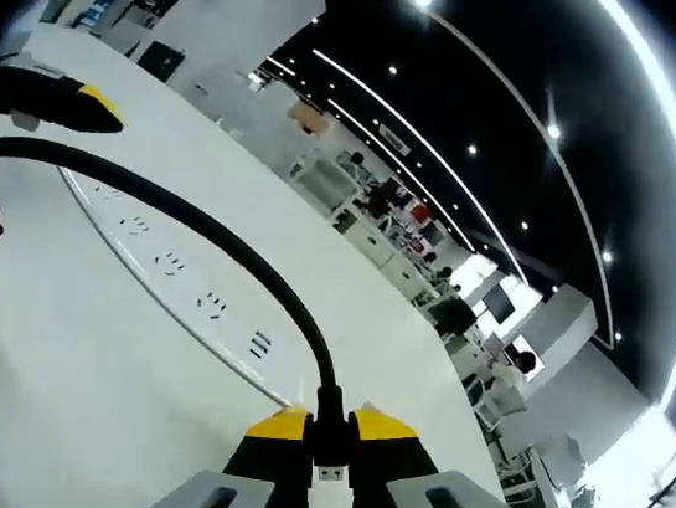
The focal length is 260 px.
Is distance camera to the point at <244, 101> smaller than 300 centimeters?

yes

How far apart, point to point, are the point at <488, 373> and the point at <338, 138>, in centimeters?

approx. 484.8 centimeters

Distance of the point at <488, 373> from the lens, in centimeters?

approx. 248.7 centimeters

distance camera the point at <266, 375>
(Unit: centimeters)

approx. 14.9 centimeters

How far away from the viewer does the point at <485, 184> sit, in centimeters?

approx. 405.9 centimeters

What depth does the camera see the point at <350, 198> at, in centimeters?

approx. 193.8 centimeters

